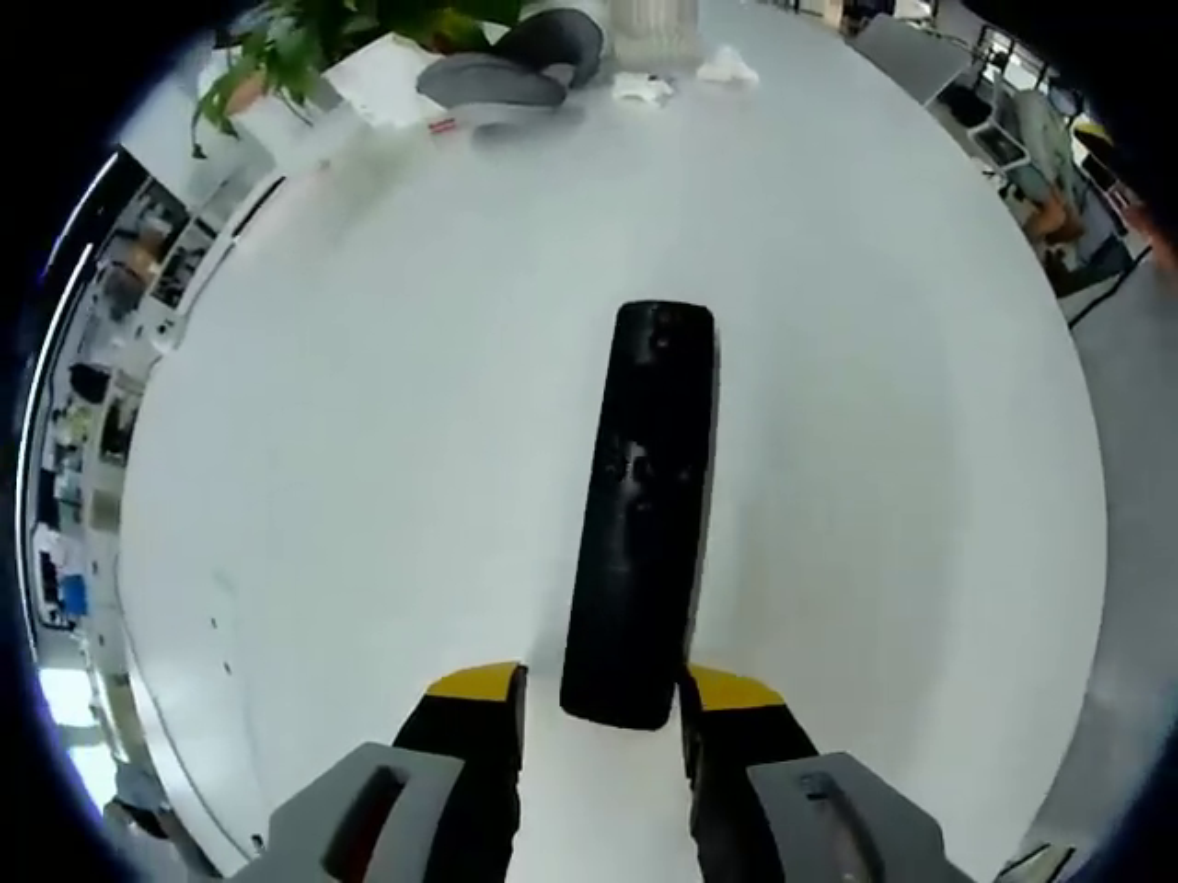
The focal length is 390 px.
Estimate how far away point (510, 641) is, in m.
0.136
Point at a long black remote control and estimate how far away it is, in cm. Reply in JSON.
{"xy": [639, 506], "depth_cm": 12.0}
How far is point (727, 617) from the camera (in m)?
0.129
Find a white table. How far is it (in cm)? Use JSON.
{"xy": [369, 458], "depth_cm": 16.1}
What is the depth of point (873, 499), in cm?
12.9
